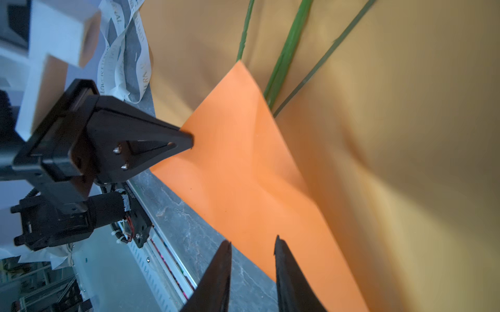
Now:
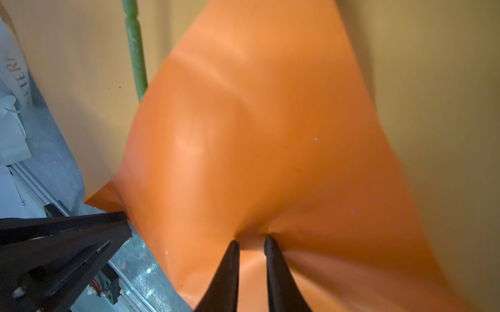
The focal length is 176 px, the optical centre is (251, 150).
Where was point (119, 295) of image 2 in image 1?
[146, 241]
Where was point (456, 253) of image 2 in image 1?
[329, 181]
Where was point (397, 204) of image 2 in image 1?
[313, 162]
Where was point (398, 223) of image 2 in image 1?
[313, 169]
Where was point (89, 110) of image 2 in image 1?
[184, 109]
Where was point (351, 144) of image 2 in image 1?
[300, 138]
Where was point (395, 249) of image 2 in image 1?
[311, 180]
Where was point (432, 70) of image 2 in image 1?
[322, 117]
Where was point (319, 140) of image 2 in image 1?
[290, 135]
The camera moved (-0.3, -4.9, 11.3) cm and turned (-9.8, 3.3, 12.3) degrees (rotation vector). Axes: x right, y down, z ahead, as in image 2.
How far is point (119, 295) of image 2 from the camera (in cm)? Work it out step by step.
In image 1: (146, 241)
Lens distortion: small, but non-square pixels can throw off triangulation
Depth by eye ≈ 27.4 cm
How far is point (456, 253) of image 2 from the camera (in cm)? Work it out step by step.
In image 1: (329, 181)
Lens distortion: small, but non-square pixels can throw off triangulation
Depth by eye ≈ 5.8 cm
